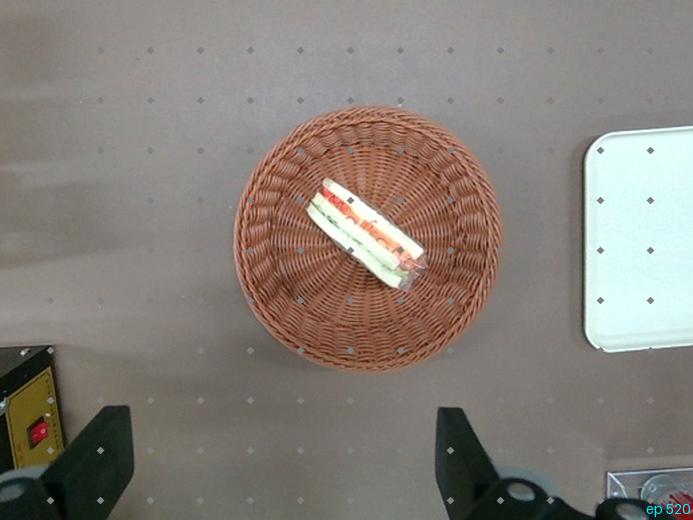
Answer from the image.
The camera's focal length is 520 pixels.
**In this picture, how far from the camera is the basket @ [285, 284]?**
61.1 cm.

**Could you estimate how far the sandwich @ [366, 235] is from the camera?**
52.0 cm.

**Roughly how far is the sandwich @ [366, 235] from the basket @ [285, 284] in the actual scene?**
14.0 cm.

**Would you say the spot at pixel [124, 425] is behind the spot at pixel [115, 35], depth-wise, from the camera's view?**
No.

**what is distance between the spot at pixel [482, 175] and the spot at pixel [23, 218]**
53.4 cm.

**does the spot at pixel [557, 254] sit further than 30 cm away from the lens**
Yes.

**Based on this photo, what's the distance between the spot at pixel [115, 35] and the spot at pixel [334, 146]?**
27.8 cm.

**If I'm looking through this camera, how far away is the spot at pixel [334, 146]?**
58.1 cm.

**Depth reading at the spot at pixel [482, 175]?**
55.6 cm.

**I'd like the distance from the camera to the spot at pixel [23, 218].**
59.9 cm.

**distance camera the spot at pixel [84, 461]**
11.8 cm.

